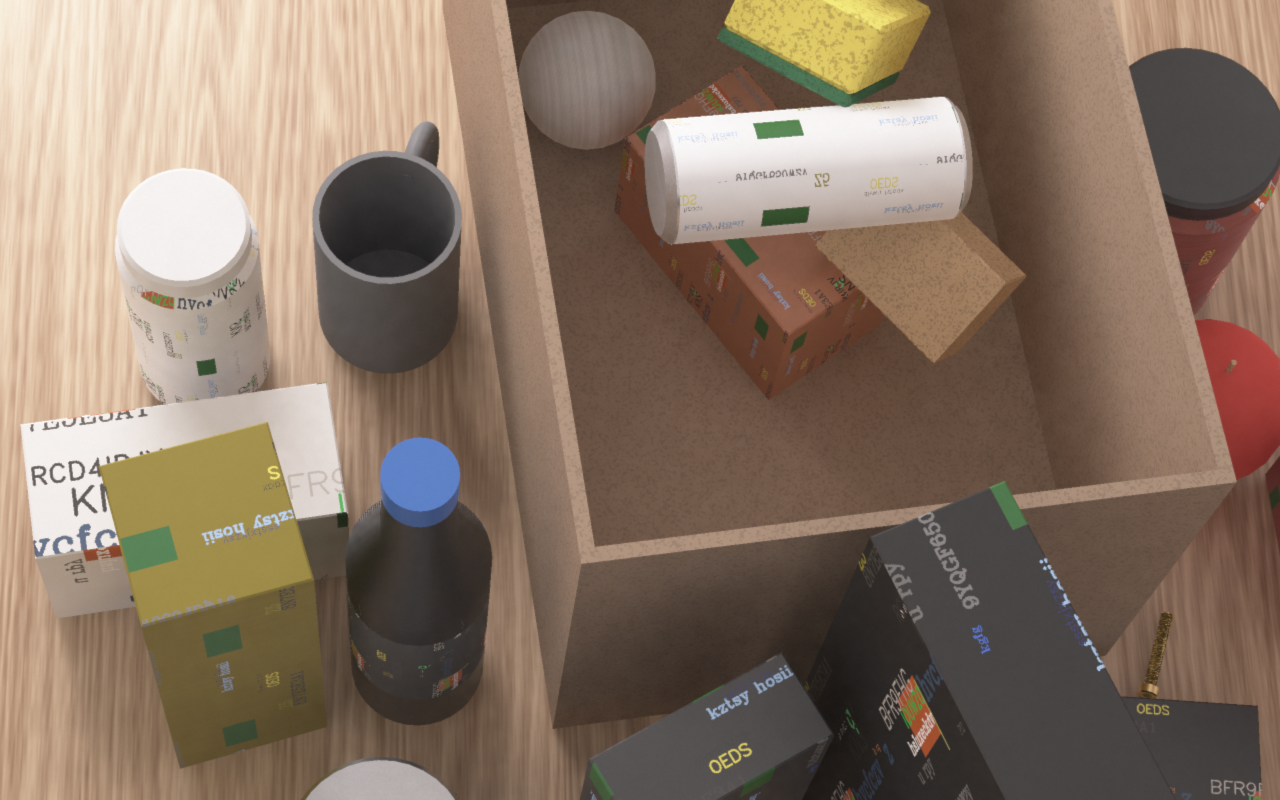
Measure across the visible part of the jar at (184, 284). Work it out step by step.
Physical size ~ 6.0 cm
Endpoints: (123, 293), (261, 274)
Size in pixels = sqrt((261 - 123)**2 + (293 - 274)**2) = 139 px
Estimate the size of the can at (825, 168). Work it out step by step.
Physical size ~ 13.9 cm
Endpoints: (646, 183), (971, 156)
Size in pixels = sqrt((971 - 646)**2 + (183 - 156)**2) = 326 px
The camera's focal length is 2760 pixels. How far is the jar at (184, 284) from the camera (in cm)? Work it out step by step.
Depth = focal length * physical size / size in pixels = 2760 * 6.0 / 139 = 119.1 cm
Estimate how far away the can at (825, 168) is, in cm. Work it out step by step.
Depth = focal length * physical size / size in pixels = 2760 * 13.9 / 326 = 117.7 cm
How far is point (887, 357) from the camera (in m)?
1.330
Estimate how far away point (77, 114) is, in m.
1.350
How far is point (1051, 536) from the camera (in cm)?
110.5
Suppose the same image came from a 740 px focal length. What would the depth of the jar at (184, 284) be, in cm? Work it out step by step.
Depth = focal length * physical size / size in pixels = 740 * 6.0 / 139 = 31.9 cm
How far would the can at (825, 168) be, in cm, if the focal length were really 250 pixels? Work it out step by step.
Depth = focal length * physical size / size in pixels = 250 * 13.9 / 326 = 10.7 cm
